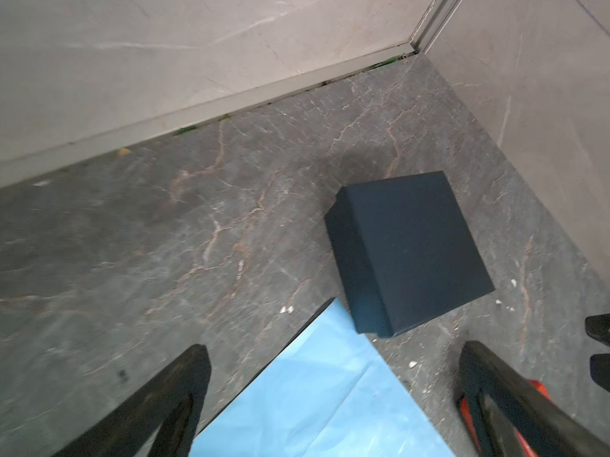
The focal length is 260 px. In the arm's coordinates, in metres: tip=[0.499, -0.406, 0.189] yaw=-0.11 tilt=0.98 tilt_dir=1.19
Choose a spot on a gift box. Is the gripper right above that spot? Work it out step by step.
Gift box: at (407, 249)
Going straight down, the gripper lands at: (267, 356)
Error right in the picture ≈ 0.106 m
Error up in the picture ≈ 0.083 m
Picture right, in the arm's axes = (cos(yaw), sin(yaw)) = (cos(-0.11), sin(-0.11)) = (0.994, -0.110)
Picture up, in the arm's axes = (-sin(yaw), cos(yaw)) = (0.110, 0.994)
Move = error right * picture right + error up * picture up = 0.106 * (0.994, -0.110) + 0.083 * (0.110, 0.994) = (0.114, 0.071) m
Goal = tip + move = (0.499, -0.406) + (0.114, 0.071) = (0.613, -0.335) m
Length of the move = sqrt(0.114^2 + 0.071^2) = 0.134 m
Lined up (within 0.02 m)? 0.134 >= 0.02, so no
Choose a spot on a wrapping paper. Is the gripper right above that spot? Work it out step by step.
Wrapping paper: at (327, 398)
Going straight down, the gripper lands at: (267, 356)
Error right in the picture ≈ 0.058 m
Error up in the picture ≈ -0.032 m
Picture right, in the arm's axes = (cos(yaw), sin(yaw)) = (cos(-0.11), sin(-0.11)) = (0.994, -0.110)
Picture up, in the arm's axes = (-sin(yaw), cos(yaw)) = (0.110, 0.994)
Move = error right * picture right + error up * picture up = 0.058 * (0.994, -0.110) + (-0.032) * (0.110, 0.994) = (0.054, -0.038) m
Goal = tip + move = (0.499, -0.406) + (0.054, -0.038) = (0.553, -0.444) m
Length of the move = sqrt(0.054^2 + (-0.038)^2) = 0.066 m
Lined up (within 0.02 m)? 0.066 >= 0.02, so no
